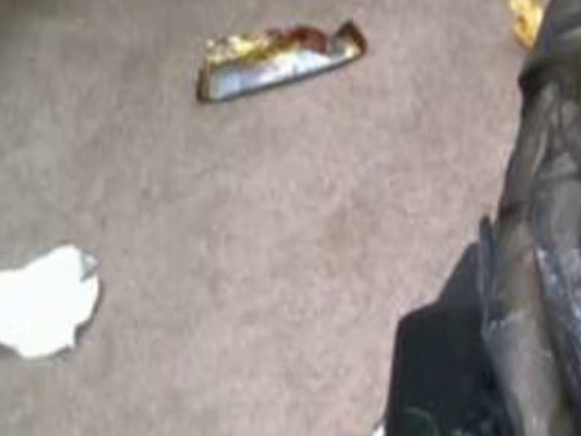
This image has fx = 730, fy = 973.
What's the as-the-crow-flies distance from the spot at (421, 129) to the spot at (59, 339)? Measure in millimetres. Leave out the unit.
=> 400
Which lies at the greater depth: the spot at (172, 80) or the spot at (59, 339)?
=> spot at (172, 80)
How far does the camera sit from the spot at (421, 129)? Measure in millimetres. Leave out the unit.
=> 828
Give me the depth of the spot at (172, 240). Measure in millimetres. Leave out the unit.
=> 786
what is distance of the spot at (147, 71) to the camera
Measure in millimetres. Leave out the unit.
=> 969
How far is it from the spot at (113, 206) over to the spot at (172, 240)? Measure in millimetres. Leave out the unit.
=> 83
What's the range from the camera to the spot at (113, 206)? Measure in millimetres. Leave out the unit.
=> 830
Camera-to-spot at (174, 430) range? Measure in millimetres. Leave out the unit.
=> 650
